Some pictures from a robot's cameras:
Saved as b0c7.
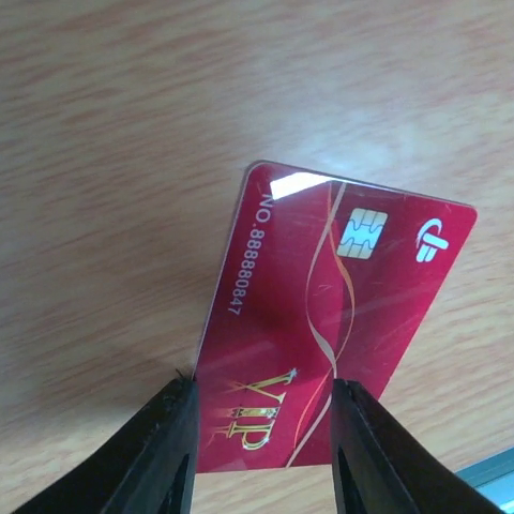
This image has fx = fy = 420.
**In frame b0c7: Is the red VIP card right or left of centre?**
right

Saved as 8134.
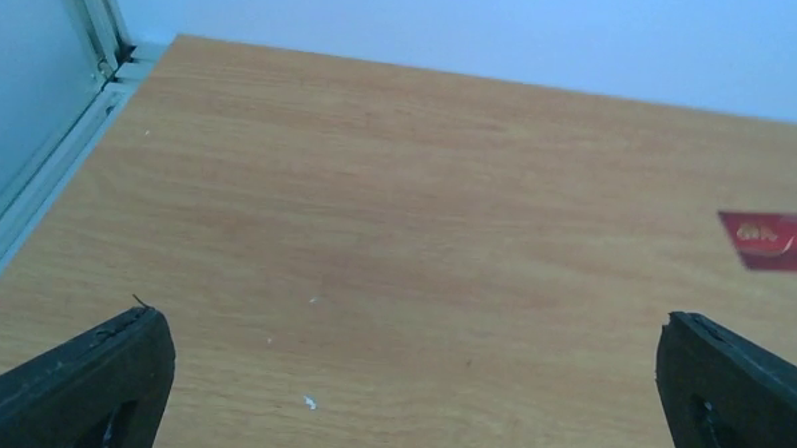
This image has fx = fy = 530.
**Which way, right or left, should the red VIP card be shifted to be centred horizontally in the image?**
left

